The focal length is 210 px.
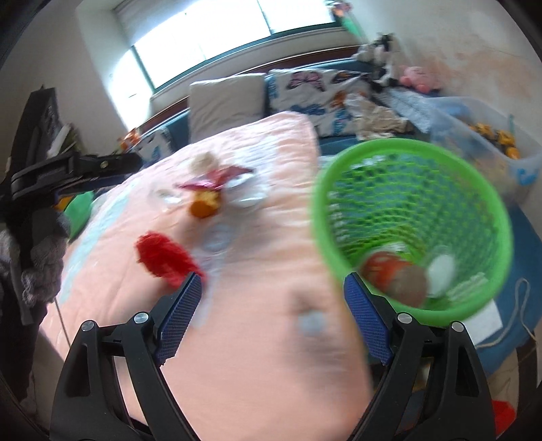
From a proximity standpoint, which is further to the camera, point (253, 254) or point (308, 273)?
point (253, 254)

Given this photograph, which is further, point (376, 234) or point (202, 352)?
point (376, 234)

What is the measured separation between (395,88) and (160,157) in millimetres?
1531

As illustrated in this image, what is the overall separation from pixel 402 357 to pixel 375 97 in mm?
1295

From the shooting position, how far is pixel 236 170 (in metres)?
0.316

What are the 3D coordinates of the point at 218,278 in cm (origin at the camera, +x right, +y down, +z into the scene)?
(-6.1, 6.7, 22.2)

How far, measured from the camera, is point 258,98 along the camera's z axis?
1.070 metres

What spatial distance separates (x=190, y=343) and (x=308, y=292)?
13.0cm

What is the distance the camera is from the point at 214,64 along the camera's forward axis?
4.862 ft

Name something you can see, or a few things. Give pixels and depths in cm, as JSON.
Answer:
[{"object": "basket", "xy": [413, 221], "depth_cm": 33.7}, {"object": "tuft", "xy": [163, 258], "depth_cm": 22.2}, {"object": "cup", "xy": [383, 268], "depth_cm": 21.2}]

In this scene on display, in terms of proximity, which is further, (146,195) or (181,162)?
(181,162)

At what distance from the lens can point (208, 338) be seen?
0.570ft

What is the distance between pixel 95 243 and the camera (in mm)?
433

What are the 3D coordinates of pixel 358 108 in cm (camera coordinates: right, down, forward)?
(43.1, -55.2, 88.5)

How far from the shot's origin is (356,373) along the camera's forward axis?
11.6 centimetres

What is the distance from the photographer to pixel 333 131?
95.4 cm

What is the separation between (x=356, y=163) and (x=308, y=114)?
0.880 meters

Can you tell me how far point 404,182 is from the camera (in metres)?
0.301
